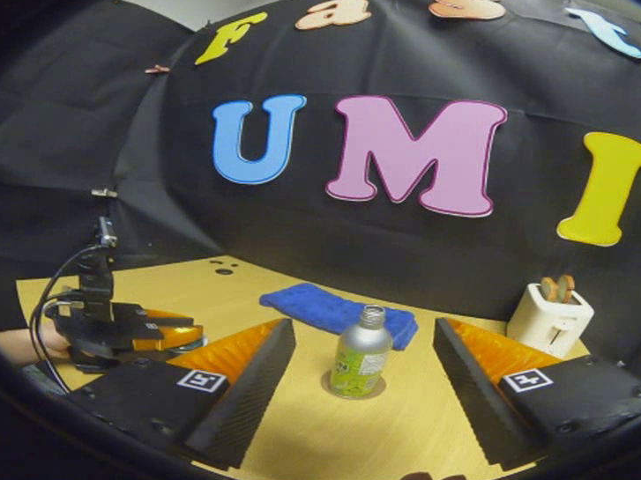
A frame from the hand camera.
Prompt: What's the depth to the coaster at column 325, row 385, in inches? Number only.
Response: 15.7

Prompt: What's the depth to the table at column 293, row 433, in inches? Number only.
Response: 11.2

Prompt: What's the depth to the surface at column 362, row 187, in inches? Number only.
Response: 25.2

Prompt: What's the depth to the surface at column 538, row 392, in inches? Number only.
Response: 2.2

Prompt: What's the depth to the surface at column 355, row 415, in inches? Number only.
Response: 12.9

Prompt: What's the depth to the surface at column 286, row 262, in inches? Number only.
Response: 32.1

